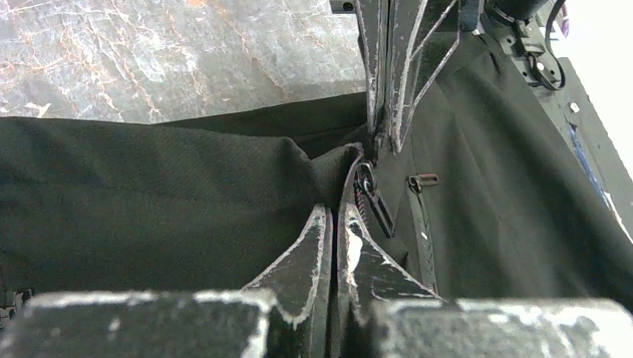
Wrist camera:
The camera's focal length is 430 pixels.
In this image, the depth of the spot at column 147, row 25 is roughly 318 millimetres.
In the real scene, the spot at column 440, row 266 and the spot at column 519, row 267 are separated by 60 millimetres, point to point.
The spot at column 464, row 235 and the spot at column 397, row 63 differ in depth, and the closer of them is the spot at column 397, row 63.
From the spot at column 242, row 261 to the spot at column 464, row 235 it is 157 millimetres.
